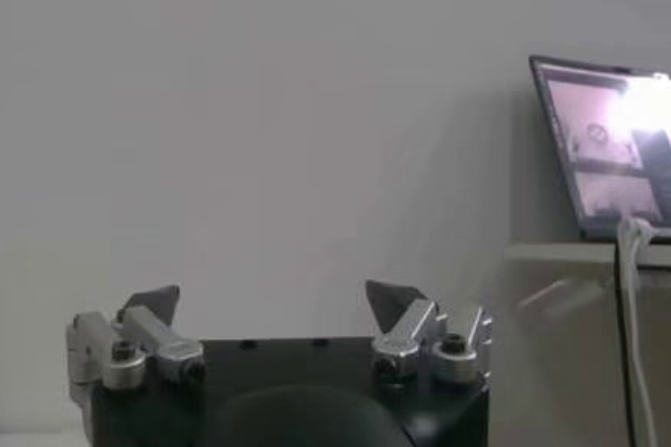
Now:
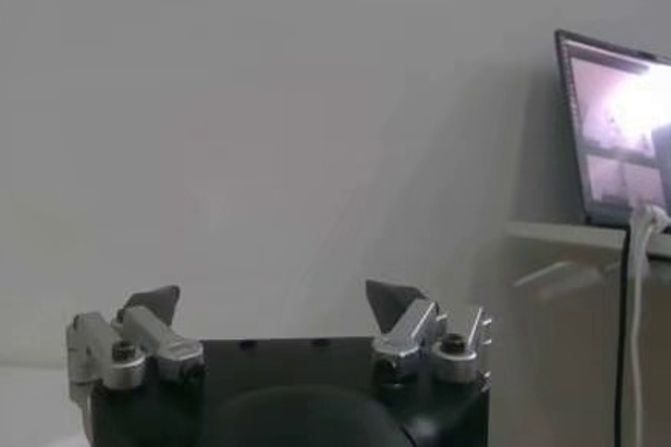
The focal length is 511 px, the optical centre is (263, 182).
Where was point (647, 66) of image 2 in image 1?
[624, 80]
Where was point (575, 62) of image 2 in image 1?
[551, 84]
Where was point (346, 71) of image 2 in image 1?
[332, 117]
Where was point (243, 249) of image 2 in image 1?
[251, 297]
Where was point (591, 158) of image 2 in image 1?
[579, 175]
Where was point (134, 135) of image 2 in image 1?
[137, 199]
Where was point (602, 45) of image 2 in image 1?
[577, 65]
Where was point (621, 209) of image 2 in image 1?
[613, 222]
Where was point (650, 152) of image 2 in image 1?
[637, 164]
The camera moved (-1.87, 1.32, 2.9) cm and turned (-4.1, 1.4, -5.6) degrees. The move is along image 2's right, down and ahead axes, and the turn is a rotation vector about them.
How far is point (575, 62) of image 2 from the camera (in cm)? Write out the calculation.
Same point in image 1: (551, 84)
Lens distortion: small
With the camera's turn undone = (551, 84) rotated by (4.1, -1.4, 5.6) degrees = (549, 75)
Disparity in x = 549 - 575 = -26 px
Pixels from centre = 549 - 263 = 286 px
Depth = (focal length · move right - pixels from centre · move ahead) / disparity = (511 · (-1.87) - 286 · 2.9) / (-26) = (-955.57 - 829.4) / (-26) = -1784.97 / (-26) = 68.7 cm
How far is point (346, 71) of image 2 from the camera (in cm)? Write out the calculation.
Same point in image 1: (332, 117)
Lens distortion: small
With the camera's turn undone = (332, 117) rotated by (4.1, -1.4, 5.6) degrees = (328, 86)
Disparity in x = 328 - 346 = -18 px
Pixels from centre = 328 - 263 = 65 px
Depth = (focal length · move right - pixels from centre · move ahead) / disparity = (511 · (-1.87) - 65 · 2.9) / (-18) = (-955.57 - 188.5) / (-18) = -1144.07 / (-18) = 63.6 cm
